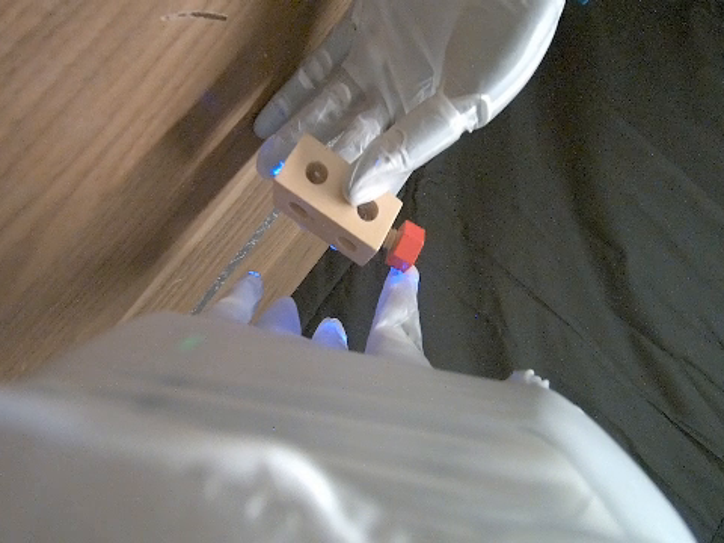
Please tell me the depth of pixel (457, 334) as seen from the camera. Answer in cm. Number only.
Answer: 60.2
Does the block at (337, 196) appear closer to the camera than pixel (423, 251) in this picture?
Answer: yes
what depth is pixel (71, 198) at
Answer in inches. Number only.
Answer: 6.5
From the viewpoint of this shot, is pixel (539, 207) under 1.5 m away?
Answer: yes
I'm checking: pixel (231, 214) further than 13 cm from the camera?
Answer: yes
